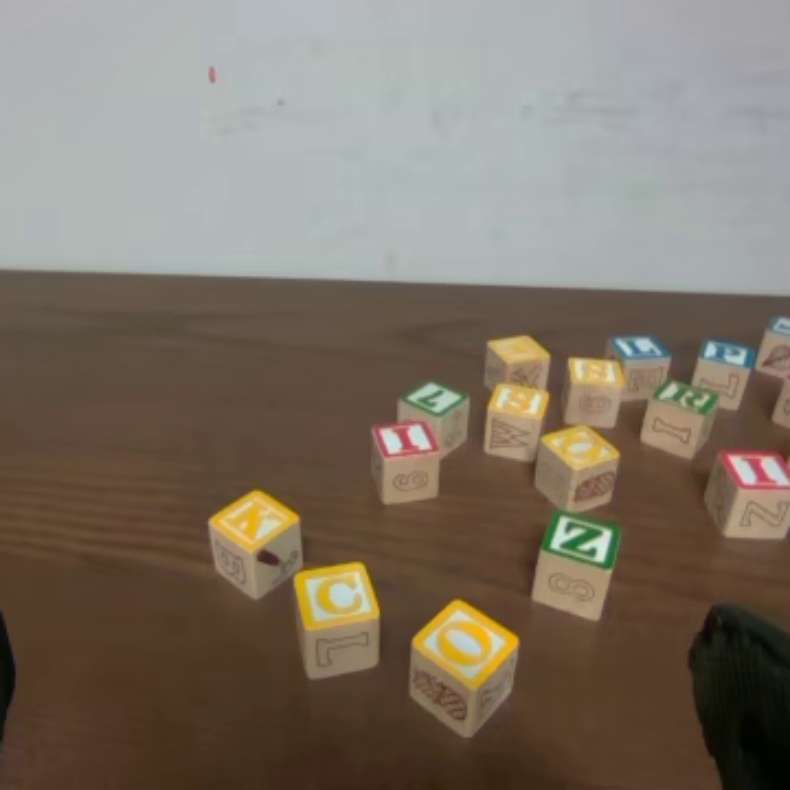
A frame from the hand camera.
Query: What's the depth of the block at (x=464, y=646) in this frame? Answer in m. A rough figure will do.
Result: ~0.26 m
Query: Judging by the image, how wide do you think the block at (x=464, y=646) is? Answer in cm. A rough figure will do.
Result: ~4 cm
